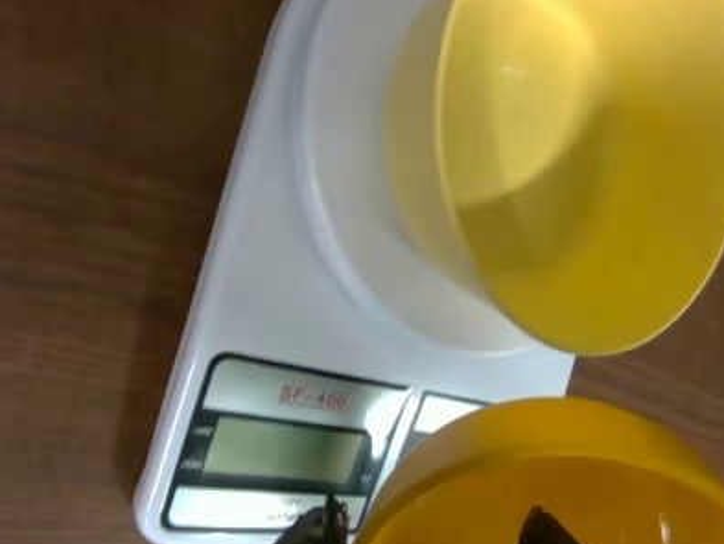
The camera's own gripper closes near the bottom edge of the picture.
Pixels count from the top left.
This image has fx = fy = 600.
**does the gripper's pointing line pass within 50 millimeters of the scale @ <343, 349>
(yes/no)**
Yes

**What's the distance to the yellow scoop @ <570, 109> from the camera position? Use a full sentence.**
Looking through the camera, the yellow scoop @ <570, 109> is about 200 millimeters away.

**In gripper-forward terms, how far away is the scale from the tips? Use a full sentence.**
Counting only the direction the gripper points, the scale is ahead of the jaw tips by 95 millimeters.

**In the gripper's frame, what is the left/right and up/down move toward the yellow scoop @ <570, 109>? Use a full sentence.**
Getting the TCP in line with the yellow scoop @ <570, 109> takes 44 millimeters to the right and 50 millimeters up.

